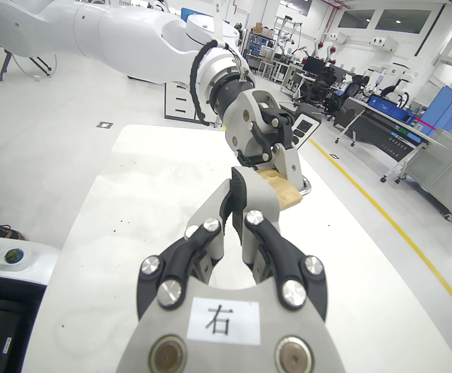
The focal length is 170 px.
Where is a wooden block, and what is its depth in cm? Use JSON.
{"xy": [284, 194], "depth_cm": 14.5}
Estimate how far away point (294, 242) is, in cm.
32.8
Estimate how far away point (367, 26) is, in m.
4.347
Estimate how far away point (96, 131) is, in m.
1.648
